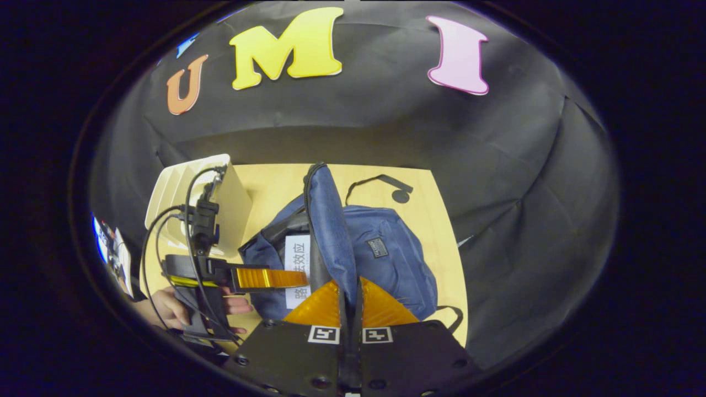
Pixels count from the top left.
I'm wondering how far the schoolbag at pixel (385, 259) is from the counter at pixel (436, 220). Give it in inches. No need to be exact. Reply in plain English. The distance is about 10 inches.
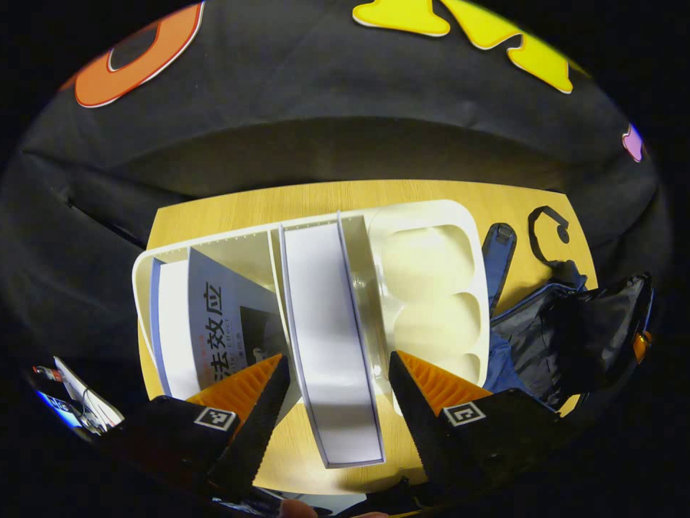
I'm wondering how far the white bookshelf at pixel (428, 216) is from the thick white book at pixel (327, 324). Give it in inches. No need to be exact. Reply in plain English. The distance is about 5 inches.
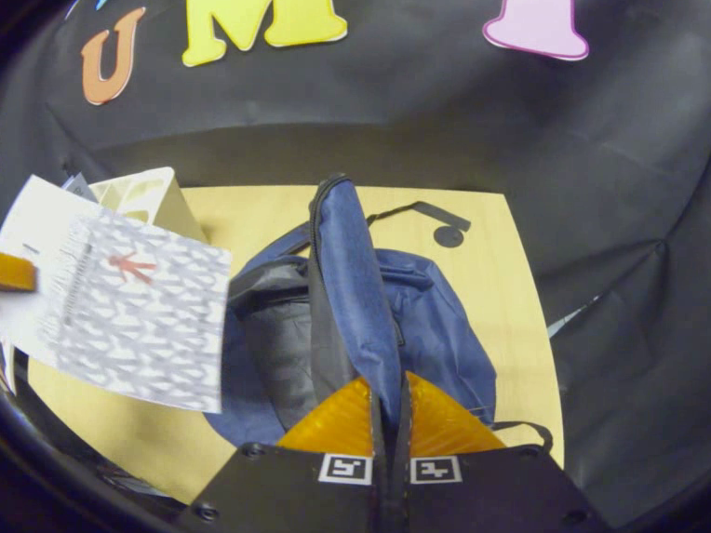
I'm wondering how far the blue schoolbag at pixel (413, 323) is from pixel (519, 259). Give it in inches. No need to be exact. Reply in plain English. The distance is about 12 inches.
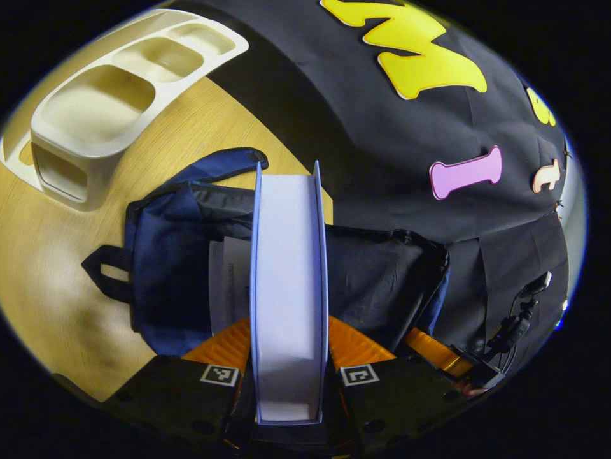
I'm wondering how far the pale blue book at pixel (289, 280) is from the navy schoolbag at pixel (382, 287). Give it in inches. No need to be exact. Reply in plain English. The distance is about 7 inches.
